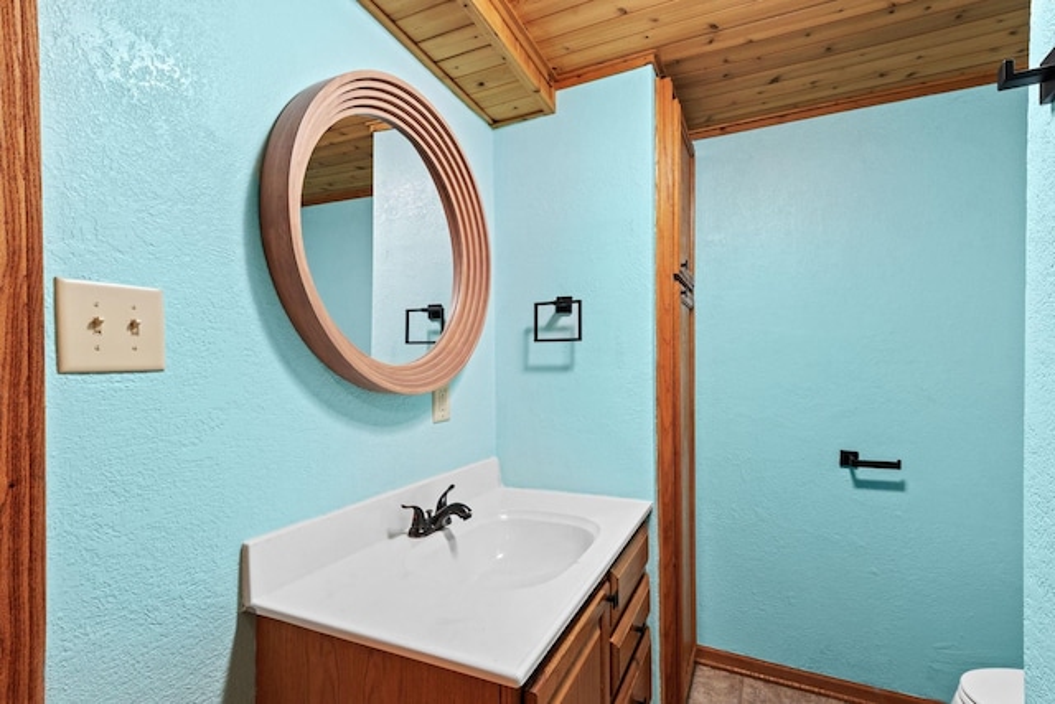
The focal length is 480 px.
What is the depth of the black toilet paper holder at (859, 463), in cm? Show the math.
Opposite edges: (838, 458), (902, 466)
Physical size: about 23.8 cm
Size in the image = sqrt((902 - 838)^2 + (466 - 458)^2) = 64 px
Distance = focal length * physical size / size in the image = 480 * 23.8 / 64 = 178.5 cm
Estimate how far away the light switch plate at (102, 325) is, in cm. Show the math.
Opposite edges: (54, 325), (164, 325)
Physical size: about 15.3 cm
Size in the image = 164 - 54 = 110 px
Distance = focal length * physical size / size in the image = 480 * 15.3 / 110 = 66.8 cm
